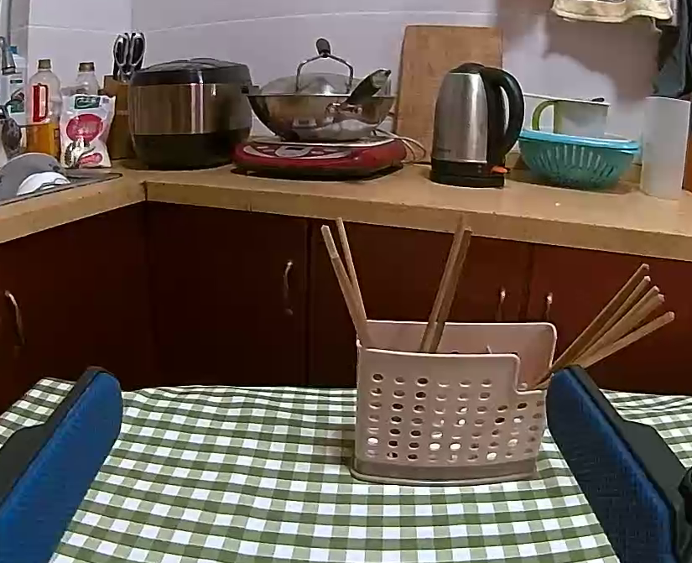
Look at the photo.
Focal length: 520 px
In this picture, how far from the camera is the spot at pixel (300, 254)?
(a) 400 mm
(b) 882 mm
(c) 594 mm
(b)
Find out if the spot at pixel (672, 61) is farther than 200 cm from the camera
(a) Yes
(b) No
(b)
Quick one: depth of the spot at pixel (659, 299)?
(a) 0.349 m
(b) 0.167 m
(a)
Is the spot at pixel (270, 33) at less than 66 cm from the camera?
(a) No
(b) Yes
(a)
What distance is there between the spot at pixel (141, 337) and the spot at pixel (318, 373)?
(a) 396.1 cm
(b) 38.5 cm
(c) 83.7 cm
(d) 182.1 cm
(b)
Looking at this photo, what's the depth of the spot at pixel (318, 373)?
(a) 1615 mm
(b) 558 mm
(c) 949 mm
(c)
